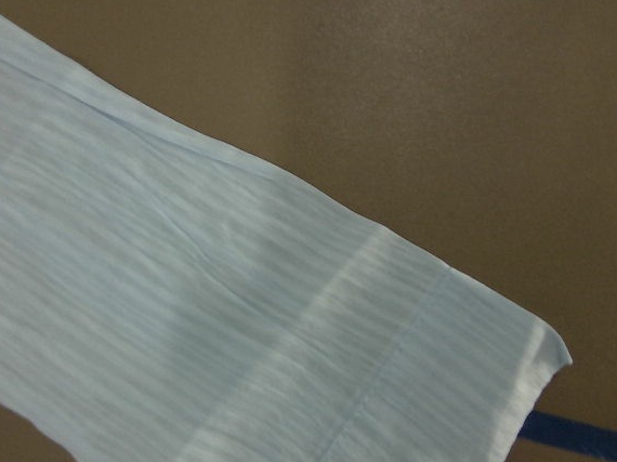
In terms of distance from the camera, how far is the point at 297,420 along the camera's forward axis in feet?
0.55

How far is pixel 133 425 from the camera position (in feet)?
0.55

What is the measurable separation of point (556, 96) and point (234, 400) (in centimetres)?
15.2

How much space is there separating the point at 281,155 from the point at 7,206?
0.329 feet

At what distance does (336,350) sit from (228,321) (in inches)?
1.48

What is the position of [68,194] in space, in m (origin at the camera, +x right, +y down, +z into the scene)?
(-0.086, -0.013, 0.177)

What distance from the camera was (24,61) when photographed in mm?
183

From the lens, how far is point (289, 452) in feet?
0.54

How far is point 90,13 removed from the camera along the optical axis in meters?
0.18

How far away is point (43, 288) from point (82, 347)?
0.03 metres

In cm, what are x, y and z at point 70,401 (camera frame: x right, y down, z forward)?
(-8.1, 5.8, 17.0)

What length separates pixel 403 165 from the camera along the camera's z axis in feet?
0.57

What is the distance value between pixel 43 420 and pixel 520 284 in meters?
0.17

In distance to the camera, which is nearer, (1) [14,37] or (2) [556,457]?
(2) [556,457]

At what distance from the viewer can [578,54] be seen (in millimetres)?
176

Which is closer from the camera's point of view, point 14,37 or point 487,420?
point 487,420

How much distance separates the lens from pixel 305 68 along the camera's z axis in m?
0.18

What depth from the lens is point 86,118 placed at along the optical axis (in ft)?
0.59

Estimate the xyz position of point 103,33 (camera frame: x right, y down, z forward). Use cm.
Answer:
(-7.6, -7.3, 18.3)

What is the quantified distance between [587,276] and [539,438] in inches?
2.19
